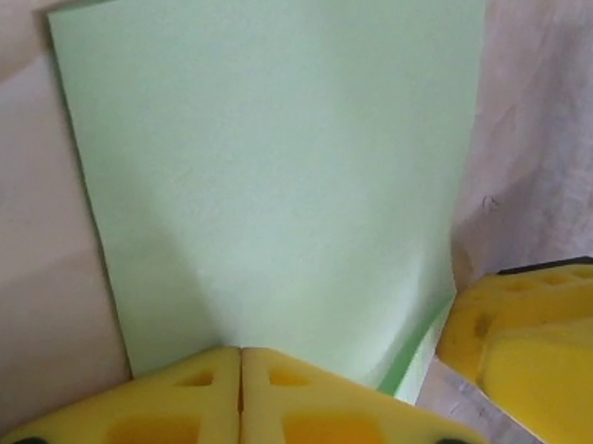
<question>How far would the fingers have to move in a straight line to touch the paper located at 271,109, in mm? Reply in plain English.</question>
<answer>The straight-line distance between the gripper tips and the paper located at 271,109 is 42 mm.</answer>
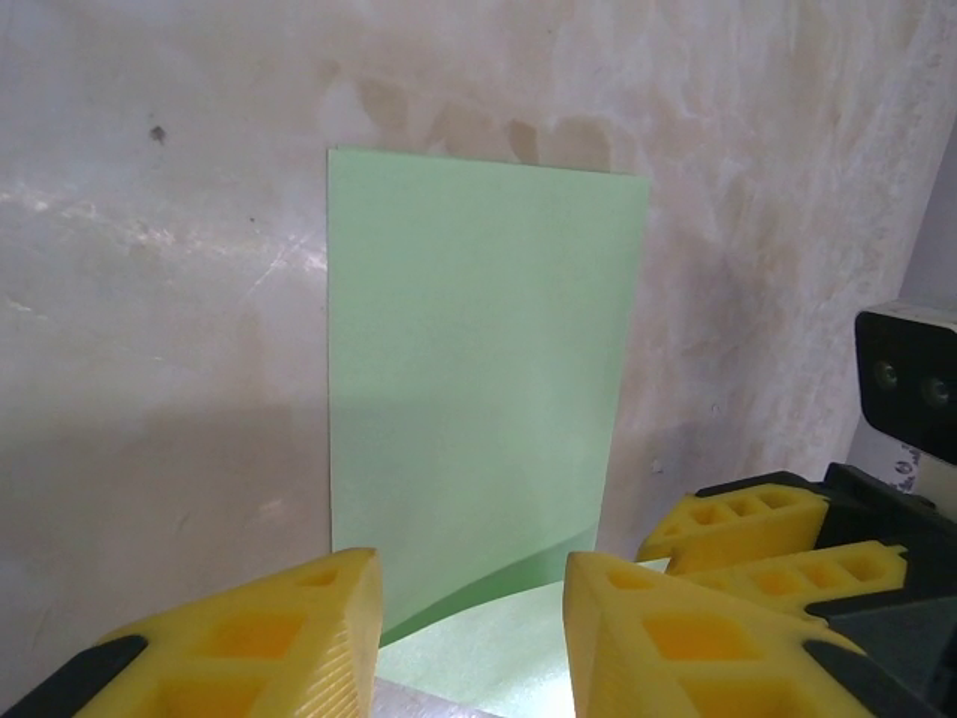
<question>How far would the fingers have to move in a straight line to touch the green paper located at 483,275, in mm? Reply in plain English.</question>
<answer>The straight-line distance between the gripper tips and the green paper located at 483,275 is 61 mm.</answer>
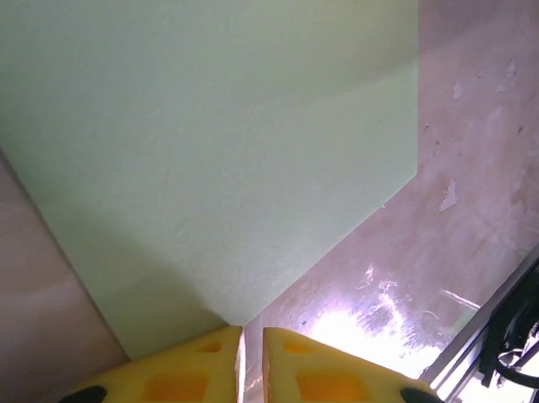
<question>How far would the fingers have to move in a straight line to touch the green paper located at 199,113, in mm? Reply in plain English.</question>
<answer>The straight-line distance between the gripper tips and the green paper located at 199,113 is 56 mm.</answer>
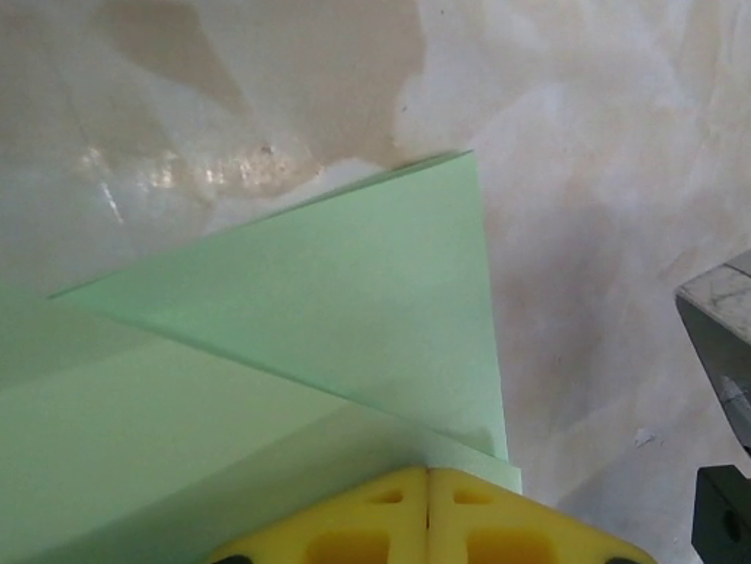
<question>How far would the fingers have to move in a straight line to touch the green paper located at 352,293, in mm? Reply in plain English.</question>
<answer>The straight-line distance between the gripper tips and the green paper located at 352,293 is 38 mm.</answer>
